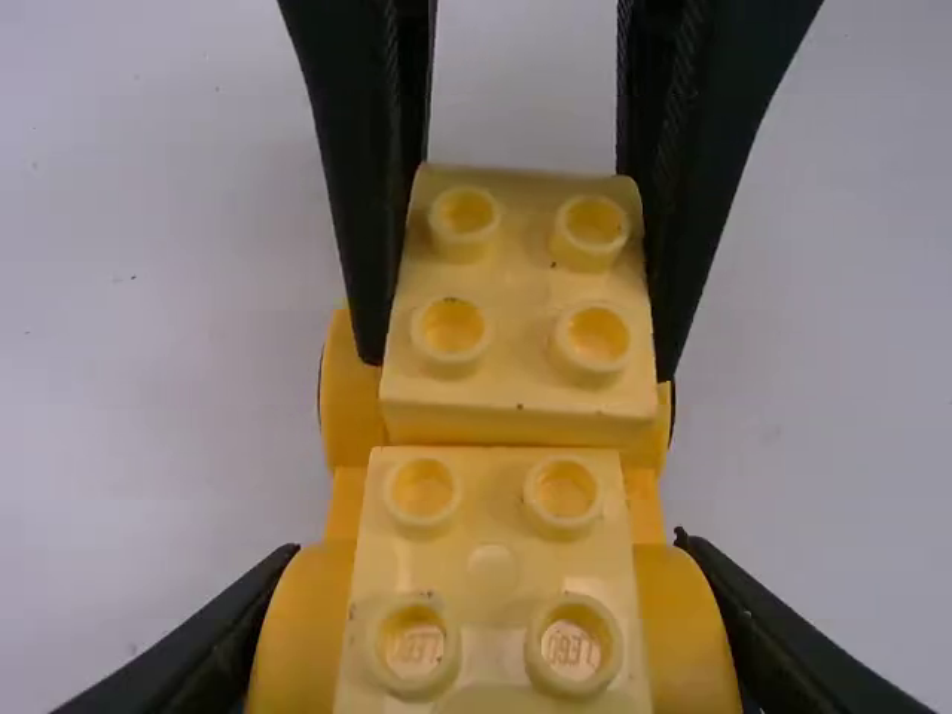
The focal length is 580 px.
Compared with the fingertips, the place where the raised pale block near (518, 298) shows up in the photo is higher.
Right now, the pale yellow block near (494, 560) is 1.4 inches from the gripper tips.
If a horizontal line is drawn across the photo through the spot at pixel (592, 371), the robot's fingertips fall below it.
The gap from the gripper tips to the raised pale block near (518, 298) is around 1.9 inches.
